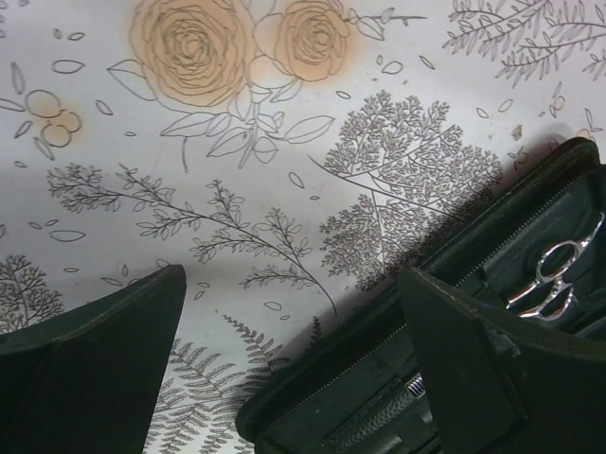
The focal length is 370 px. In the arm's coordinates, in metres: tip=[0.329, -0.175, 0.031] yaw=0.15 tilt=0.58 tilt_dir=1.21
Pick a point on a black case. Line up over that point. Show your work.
Black case: pixel (335, 402)
Where the gripper would land: (282, 260)
Offset right in the image ≈ 0.025 m
Offset up in the image ≈ -0.081 m
Image right, in the arm's axes = (cos(yaw), sin(yaw)) = (cos(0.15), sin(0.15)) = (0.989, 0.149)
Image up, in the arm's axes = (-sin(yaw), cos(yaw)) = (-0.149, 0.989)
Move = offset right × image right + offset up × image up = 0.025 × (0.989, 0.149) + (-0.081) × (-0.149, 0.989) = (0.037, -0.076) m
Target = tip + move = (0.329, -0.175) + (0.037, -0.076) = (0.366, -0.251) m
Distance to move = √(0.037² + (-0.076)²) = 0.085 m
Already lined up (within 0.02 m)? 0.085 ≥ 0.02, so no
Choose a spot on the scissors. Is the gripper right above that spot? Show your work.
Scissors: pixel (542, 279)
Where the gripper would land: (282, 260)
Offset right in the image ≈ 0.134 m
Offset up in the image ≈ -0.021 m
Image right, in the arm's axes = (cos(yaw), sin(yaw)) = (cos(0.15), sin(0.15)) = (0.989, 0.149)
Image up, in the arm's axes = (-sin(yaw), cos(yaw)) = (-0.149, 0.989)
Move = offset right × image right + offset up × image up = 0.134 × (0.989, 0.149) + (-0.021) × (-0.149, 0.989) = (0.136, -0.001) m
Target = tip + move = (0.329, -0.175) + (0.136, -0.001) = (0.465, -0.176) m
Distance to move = √(0.136² + (-0.001)²) = 0.136 m
Lined up (within 0.02 m)? 0.136 ≥ 0.02, so no
